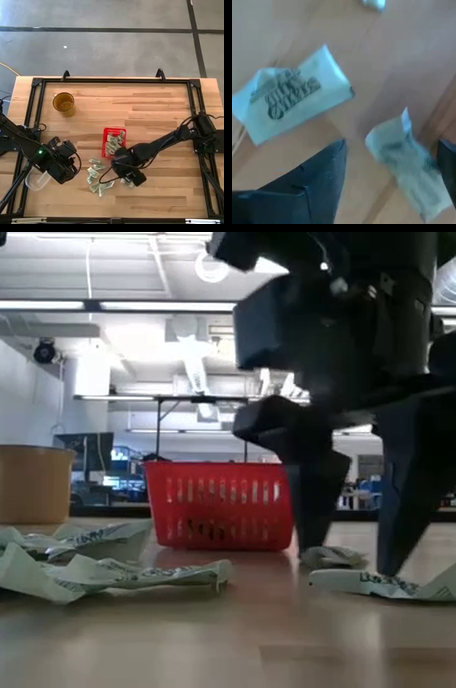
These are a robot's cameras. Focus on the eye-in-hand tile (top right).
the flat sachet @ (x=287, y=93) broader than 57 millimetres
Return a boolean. false
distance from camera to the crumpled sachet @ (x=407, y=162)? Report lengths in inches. 4.2
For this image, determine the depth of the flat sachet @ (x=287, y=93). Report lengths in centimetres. 10.0
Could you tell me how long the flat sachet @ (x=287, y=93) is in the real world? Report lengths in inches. 2.3
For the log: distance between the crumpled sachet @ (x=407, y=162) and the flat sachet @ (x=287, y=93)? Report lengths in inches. 2.8
